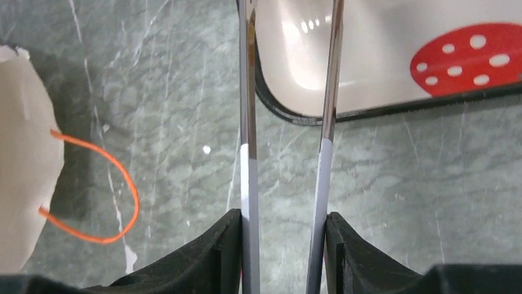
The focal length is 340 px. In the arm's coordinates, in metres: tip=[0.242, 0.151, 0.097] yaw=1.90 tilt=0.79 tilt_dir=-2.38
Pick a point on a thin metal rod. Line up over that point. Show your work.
Thin metal rod: pixel (252, 206)
Spot straight below the gripper: (343, 183)
Offset right in the picture ≈ -0.006 m
Offset up in the picture ≈ 0.010 m (measured parallel to the ground, though from here the point appears below the landing spot)
Picture right, in the arm's axes = (cos(yaw), sin(yaw)) = (cos(1.90), sin(1.90)) = (-0.323, 0.946)
Picture up, in the arm's axes = (-sin(yaw), cos(yaw)) = (-0.946, -0.323)
Move = offset right · picture right + offset up · picture up = -0.006 · (-0.323, 0.946) + 0.010 · (-0.946, -0.323) = (-0.008, -0.009) m
Goal = tip + move = (0.242, 0.151) + (-0.008, -0.009) = (0.234, 0.142) m
Distance to move = √((-0.008)² + (-0.009)²) = 0.012 m
Lined up before the move (within 0.02 m)? 0.012 < 0.02, so yes
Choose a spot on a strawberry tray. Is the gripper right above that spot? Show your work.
Strawberry tray: pixel (445, 47)
Spot straight below the gripper: (343, 183)
Offset right in the picture ≈ 0.060 m
Offset up in the picture ≈ 0.082 m
Picture right, in the arm's axes = (cos(yaw), sin(yaw)) = (cos(1.90), sin(1.90)) = (-0.323, 0.946)
Picture up, in the arm's axes = (-sin(yaw), cos(yaw)) = (-0.946, -0.323)
Move = offset right · picture right + offset up · picture up = 0.060 · (-0.323, 0.946) + 0.082 · (-0.946, -0.323) = (-0.097, 0.030) m
Goal = tip + move = (0.242, 0.151) + (-0.097, 0.030) = (0.145, 0.181) m
Distance to move = √((-0.097)² + 0.030²) = 0.102 m
Lined up (within 0.02 m)? 0.102 ≥ 0.02, so no
